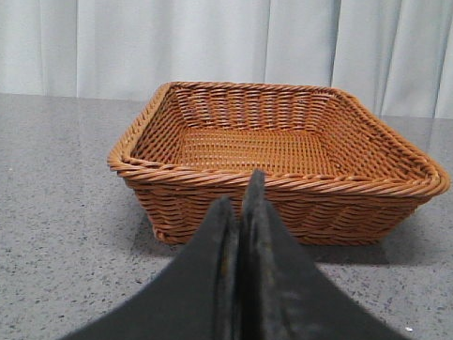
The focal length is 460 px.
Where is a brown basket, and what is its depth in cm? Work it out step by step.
Position in the image: (345, 177)
Edge pixels: (108, 161), (438, 165)
Size in the image = √((438 - 108)² + (165 - 161)²) = 330 px
Physical size ≈ 24.0 cm
Depth = focal length × physical size / size in the image = 460 × 24.0 / 330 = 33.5 cm
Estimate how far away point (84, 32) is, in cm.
75.6
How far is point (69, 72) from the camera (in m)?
0.78
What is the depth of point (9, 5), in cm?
74.4
